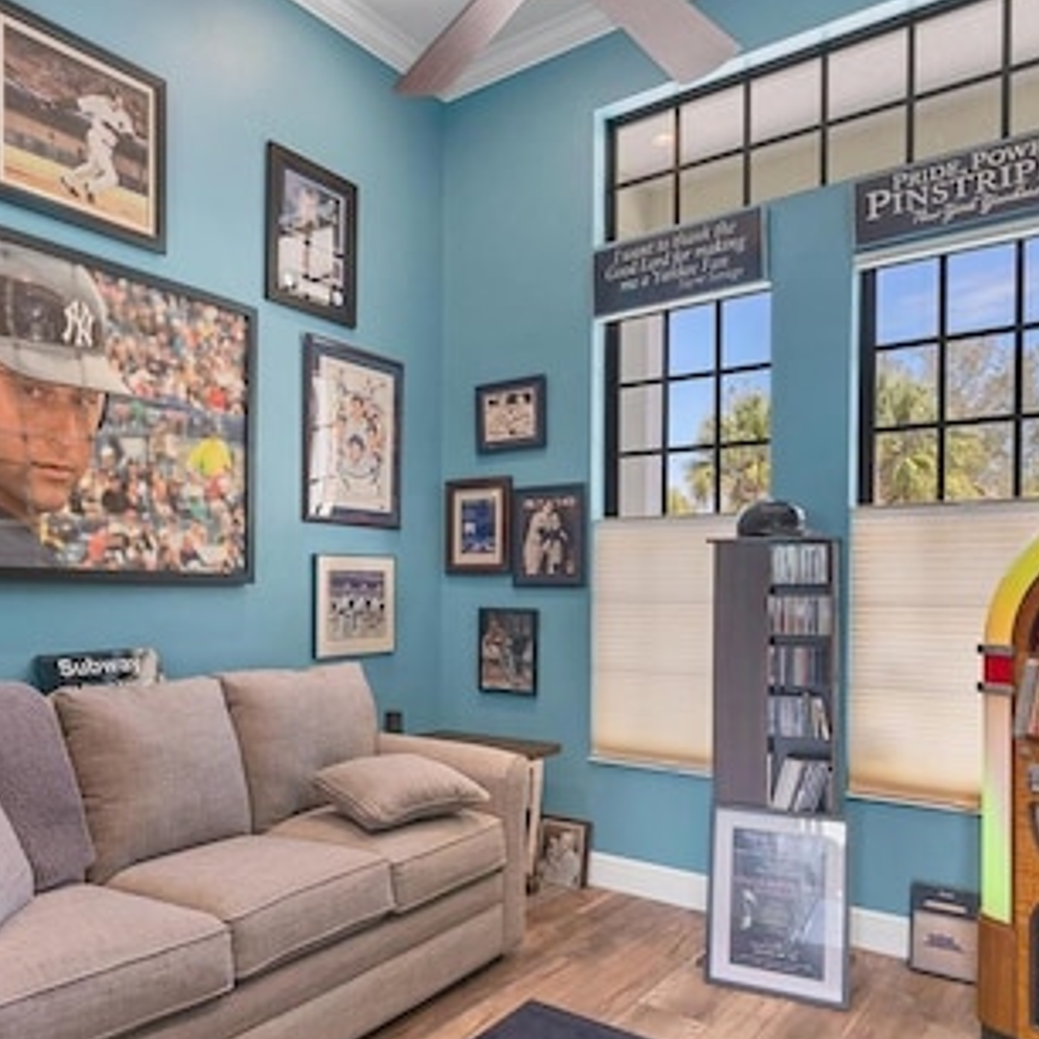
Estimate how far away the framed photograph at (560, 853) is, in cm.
395.5
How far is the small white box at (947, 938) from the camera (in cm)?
302.1
